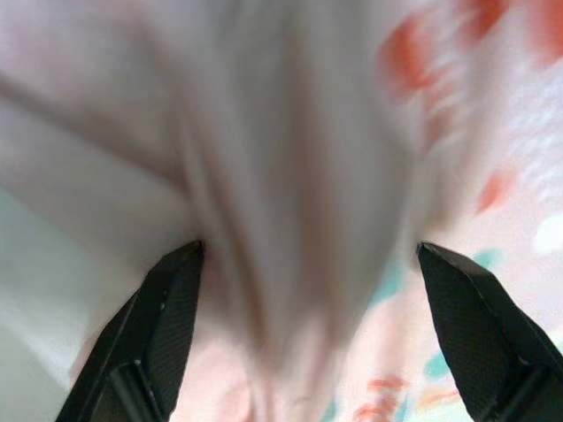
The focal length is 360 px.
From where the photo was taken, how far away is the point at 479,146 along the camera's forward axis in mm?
101

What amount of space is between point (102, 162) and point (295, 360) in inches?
3.28

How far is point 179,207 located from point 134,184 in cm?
1.2

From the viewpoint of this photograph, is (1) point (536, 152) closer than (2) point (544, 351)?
No

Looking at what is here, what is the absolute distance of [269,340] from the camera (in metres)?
0.11

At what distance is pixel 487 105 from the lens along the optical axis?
96 mm

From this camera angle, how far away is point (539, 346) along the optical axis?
70mm

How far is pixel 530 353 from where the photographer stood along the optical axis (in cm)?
6.9

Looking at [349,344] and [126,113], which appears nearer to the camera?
[126,113]

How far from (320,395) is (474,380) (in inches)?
2.40

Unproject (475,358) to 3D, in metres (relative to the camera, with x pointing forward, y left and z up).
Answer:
(0.081, -0.043, -0.033)

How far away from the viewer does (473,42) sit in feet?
0.28

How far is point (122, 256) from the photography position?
0.286 feet

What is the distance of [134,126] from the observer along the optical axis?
88 mm

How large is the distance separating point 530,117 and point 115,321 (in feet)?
0.37

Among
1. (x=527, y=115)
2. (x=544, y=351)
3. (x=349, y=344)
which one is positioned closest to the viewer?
(x=544, y=351)

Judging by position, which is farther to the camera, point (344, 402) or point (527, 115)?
point (344, 402)

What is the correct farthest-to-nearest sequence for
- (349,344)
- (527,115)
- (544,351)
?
1. (349,344)
2. (527,115)
3. (544,351)

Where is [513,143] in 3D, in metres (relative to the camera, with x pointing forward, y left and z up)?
(0.100, -0.065, 0.019)

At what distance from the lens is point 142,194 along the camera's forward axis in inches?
3.53

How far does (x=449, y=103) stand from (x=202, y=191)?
0.07 m

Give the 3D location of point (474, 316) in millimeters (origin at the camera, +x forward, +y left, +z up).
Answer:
(82, -43, -24)

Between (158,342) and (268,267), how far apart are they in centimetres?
3.9
